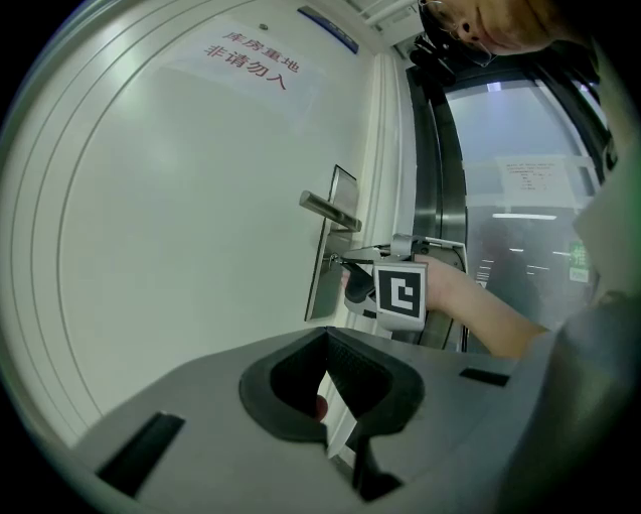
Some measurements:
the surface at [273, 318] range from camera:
0.244 metres
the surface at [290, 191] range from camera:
0.244 metres
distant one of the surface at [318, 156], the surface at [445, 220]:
the surface at [445, 220]
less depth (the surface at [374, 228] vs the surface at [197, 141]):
the surface at [197, 141]
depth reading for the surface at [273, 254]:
0.238 metres
